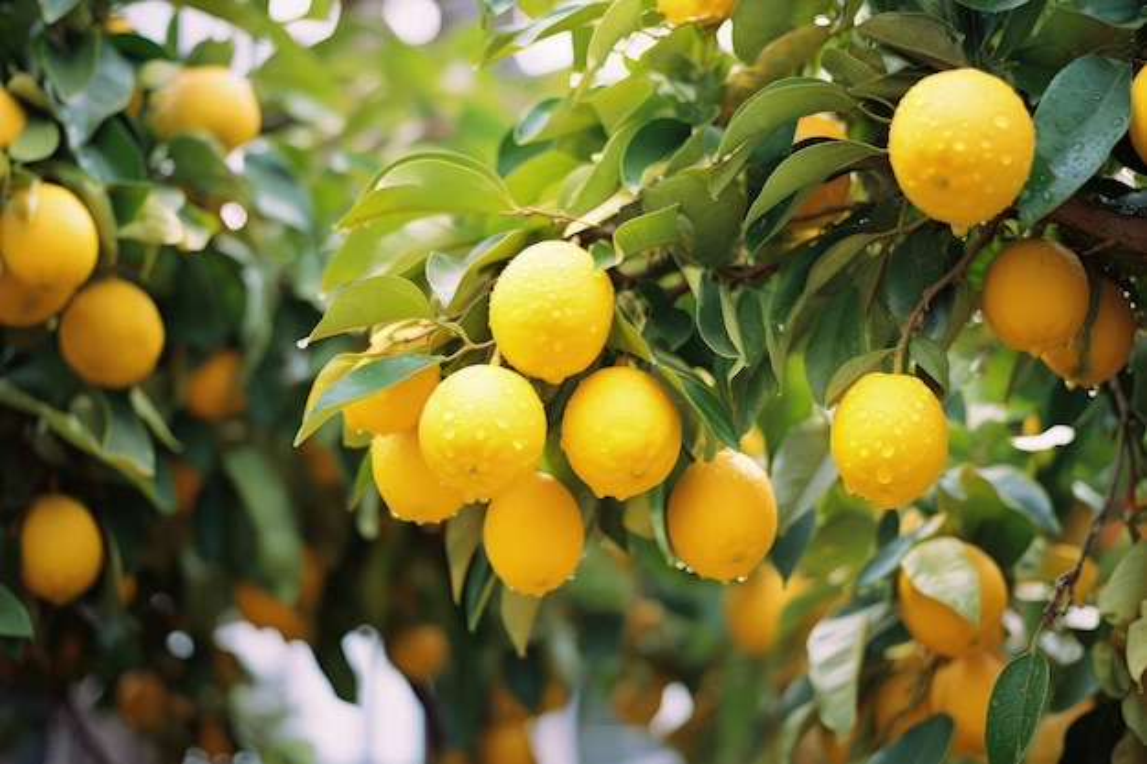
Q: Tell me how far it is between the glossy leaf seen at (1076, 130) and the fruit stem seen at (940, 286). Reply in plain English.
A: The glossy leaf seen at (1076, 130) and the fruit stem seen at (940, 286) sit about 0.108 meters from each other.
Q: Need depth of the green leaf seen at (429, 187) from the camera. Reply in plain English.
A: Seen from the camera, the green leaf seen at (429, 187) lies at a depth of 1.054 meters.
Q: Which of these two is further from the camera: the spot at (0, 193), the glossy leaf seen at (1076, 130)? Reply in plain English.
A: Between the spot at (0, 193) and the glossy leaf seen at (1076, 130), the greater distance from the camera belongs to the spot at (0, 193).
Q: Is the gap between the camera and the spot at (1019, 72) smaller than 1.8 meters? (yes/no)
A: yes
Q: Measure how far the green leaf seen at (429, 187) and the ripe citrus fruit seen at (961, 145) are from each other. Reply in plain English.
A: The distance of the green leaf seen at (429, 187) from the ripe citrus fruit seen at (961, 145) is about 0.284 meters.
